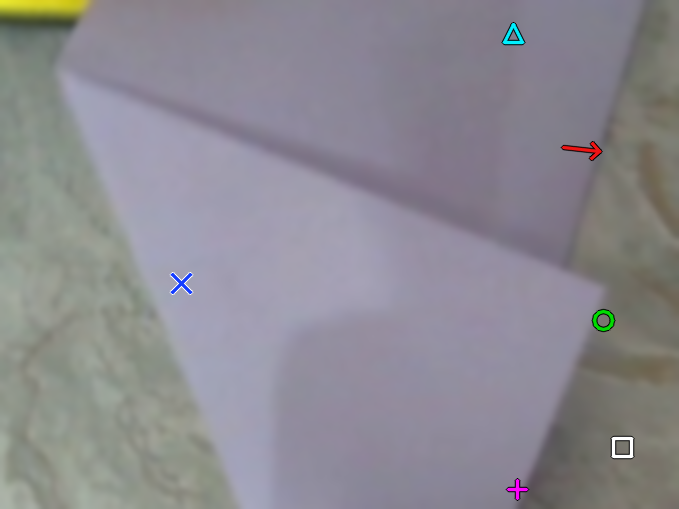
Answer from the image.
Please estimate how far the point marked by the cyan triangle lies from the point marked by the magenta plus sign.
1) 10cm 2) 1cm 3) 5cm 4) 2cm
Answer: 1
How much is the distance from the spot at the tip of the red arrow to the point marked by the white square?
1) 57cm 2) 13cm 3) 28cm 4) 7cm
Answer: 4
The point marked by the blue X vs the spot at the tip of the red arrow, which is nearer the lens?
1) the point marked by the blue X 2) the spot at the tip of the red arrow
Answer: 1
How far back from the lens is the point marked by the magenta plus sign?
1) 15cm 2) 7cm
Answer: 1
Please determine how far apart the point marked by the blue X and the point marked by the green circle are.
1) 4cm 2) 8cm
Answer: 2
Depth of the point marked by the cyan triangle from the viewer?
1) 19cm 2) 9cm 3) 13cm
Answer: 1
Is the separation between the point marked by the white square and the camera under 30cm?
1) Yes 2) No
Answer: 1
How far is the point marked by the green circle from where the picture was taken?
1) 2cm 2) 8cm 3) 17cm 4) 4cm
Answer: 3
